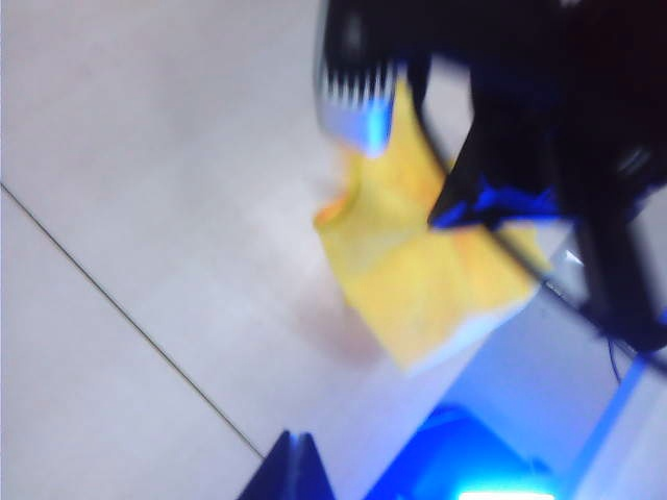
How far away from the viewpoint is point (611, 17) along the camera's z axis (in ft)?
0.423

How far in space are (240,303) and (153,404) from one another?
8.1 centimetres

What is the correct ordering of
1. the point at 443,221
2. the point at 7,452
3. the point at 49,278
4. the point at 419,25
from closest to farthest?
the point at 419,25, the point at 443,221, the point at 7,452, the point at 49,278

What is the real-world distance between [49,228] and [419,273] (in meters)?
0.256

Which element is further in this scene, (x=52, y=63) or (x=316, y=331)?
(x=52, y=63)

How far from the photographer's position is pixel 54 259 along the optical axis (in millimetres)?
316

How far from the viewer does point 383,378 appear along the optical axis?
1.061ft

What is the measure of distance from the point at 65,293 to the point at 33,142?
120 millimetres

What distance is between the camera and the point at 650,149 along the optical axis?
14.1 cm

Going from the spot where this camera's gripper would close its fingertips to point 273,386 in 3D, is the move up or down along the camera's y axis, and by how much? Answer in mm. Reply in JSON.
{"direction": "down", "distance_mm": 51}

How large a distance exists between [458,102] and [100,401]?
36.3 centimetres

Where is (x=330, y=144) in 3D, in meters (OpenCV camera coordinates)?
(-0.009, -0.088, 0.387)

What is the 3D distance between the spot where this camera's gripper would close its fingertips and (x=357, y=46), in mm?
110

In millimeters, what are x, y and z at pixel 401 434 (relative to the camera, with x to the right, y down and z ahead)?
(39, 121, 312)

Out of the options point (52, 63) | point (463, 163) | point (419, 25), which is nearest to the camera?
point (419, 25)

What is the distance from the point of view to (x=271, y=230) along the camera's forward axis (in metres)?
0.349

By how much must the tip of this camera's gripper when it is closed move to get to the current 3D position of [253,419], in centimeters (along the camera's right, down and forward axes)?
(-4.7, 6.9, 20.6)

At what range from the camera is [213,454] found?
0.950 feet

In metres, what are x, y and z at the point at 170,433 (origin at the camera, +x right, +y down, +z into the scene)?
(-0.105, 0.111, 0.290)

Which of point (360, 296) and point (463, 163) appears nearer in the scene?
point (463, 163)

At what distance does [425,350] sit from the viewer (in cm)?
32.5

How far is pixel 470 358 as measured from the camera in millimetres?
348

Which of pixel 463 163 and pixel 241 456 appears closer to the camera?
pixel 463 163

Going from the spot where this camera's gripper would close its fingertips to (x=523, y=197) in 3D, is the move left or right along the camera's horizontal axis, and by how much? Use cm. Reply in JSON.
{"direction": "right", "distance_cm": 7.1}

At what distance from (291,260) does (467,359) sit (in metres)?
0.145

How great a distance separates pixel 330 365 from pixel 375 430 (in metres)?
0.051

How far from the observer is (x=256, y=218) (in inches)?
13.84
